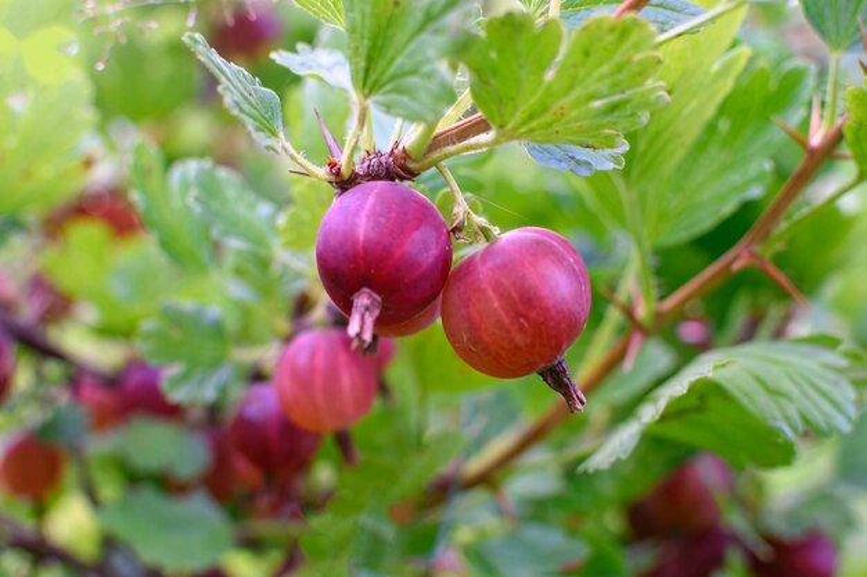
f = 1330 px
how wide the ripe gooseberry at 520,307 is?
=> 0.02 m
Any idea how wide the gooseberry cluster at 468,298 is?
=> 0.03 m
Find which of the gooseberry cluster at 468,298 and the brown stem at 662,316 lies farther from the camera.
=> the brown stem
Before I go further, how long is the green leaf at 743,404?
=> 0.04 m
